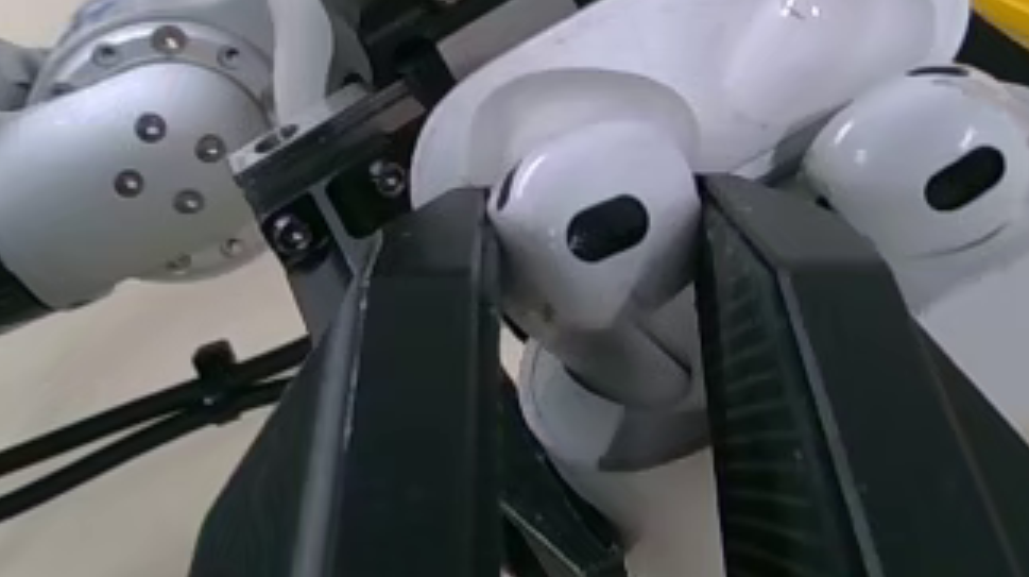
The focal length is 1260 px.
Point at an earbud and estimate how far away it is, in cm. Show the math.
Location: (919, 157)
Endpoints: (880, 88), (968, 243)
Apparent span = √((968 − 880)² + (243 − 88)²) = 178 px
True span ≈ 1.6 cm
Distance = focal length × true span ÷ apparent span = 1260 × 1.6 ÷ 178 = 11.3 cm
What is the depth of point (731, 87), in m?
0.116
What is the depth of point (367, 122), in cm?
15.6
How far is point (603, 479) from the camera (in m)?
0.123
